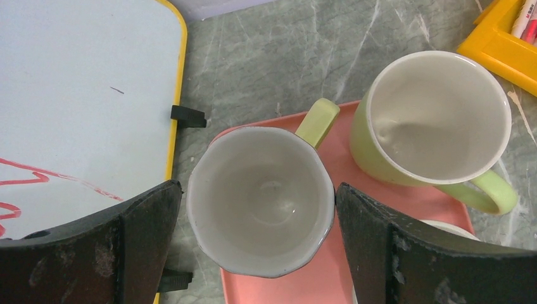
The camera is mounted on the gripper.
Sorting the image centre and the green mug by x descending, which comes first, the centre or the object?
Options: the object | the centre
the object

If you push the green mug sideways from its left side, as seen from the camera, does it move away from the gripper or toward the gripper?
Options: away from the gripper | toward the gripper
away from the gripper

When handing tools across in bottom-to-top image order, which of the green mug or the white cup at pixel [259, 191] passes over first?
Options: the white cup | the green mug
the white cup

